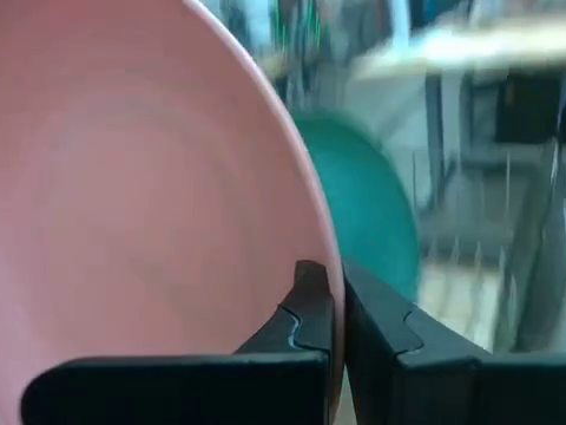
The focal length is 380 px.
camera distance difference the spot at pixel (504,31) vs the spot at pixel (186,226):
156.5 centimeters
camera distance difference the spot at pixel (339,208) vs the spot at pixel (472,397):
33.8 centimeters
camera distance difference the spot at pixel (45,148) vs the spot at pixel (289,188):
4.7 centimeters
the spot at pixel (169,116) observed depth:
13.3 centimeters
